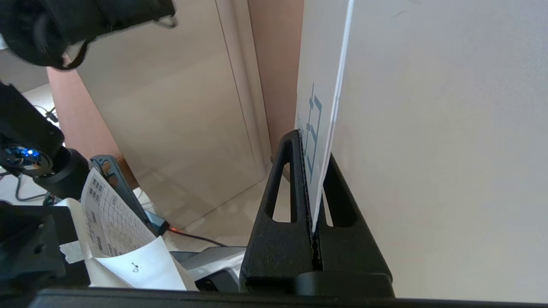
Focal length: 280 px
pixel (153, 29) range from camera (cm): 55.5
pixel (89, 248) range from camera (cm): 27.3
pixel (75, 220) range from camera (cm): 28.8
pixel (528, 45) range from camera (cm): 25.6
